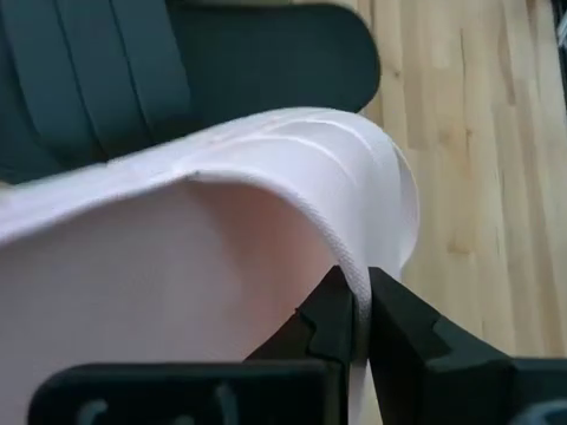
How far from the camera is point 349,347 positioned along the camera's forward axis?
6.9cm

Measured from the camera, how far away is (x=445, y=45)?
0.49 meters

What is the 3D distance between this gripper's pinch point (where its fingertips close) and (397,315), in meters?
0.04

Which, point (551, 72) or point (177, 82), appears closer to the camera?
point (177, 82)

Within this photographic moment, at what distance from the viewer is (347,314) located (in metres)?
0.07

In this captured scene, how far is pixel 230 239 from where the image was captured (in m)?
0.15

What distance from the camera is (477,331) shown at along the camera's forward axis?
1.388ft

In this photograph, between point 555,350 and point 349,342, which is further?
point 555,350

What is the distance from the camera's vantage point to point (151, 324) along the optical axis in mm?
149

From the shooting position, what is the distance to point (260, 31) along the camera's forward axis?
0.22 metres

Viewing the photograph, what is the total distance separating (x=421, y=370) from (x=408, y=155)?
0.42 meters

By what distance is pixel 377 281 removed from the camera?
0.300 feet

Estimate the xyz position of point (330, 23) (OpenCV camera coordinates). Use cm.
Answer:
(2.8, -11.4, 22.9)

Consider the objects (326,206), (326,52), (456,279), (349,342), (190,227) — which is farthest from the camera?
(456,279)

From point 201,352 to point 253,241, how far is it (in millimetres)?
48

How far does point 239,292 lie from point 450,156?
391mm

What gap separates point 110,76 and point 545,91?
1.901ft

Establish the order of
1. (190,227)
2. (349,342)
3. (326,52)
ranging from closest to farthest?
1. (349,342)
2. (190,227)
3. (326,52)

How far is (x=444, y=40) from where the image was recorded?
1.597 ft

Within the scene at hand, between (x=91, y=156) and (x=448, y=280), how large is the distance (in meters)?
0.38

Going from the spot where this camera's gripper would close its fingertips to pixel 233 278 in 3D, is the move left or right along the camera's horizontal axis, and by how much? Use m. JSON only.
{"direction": "left", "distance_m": 0.040}

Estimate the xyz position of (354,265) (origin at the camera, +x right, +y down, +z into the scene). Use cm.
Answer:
(1.7, 1.2, 8.7)

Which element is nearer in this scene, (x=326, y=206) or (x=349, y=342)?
(x=349, y=342)

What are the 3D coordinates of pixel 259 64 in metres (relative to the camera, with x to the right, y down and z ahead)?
(-0.013, -0.083, 0.216)

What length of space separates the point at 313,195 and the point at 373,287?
2.6cm

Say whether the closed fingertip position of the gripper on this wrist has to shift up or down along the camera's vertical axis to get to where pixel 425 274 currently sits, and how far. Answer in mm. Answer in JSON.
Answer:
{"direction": "down", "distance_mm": 50}

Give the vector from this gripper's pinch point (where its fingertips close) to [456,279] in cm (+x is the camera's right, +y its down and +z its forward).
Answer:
(18.1, 5.8, 31.9)
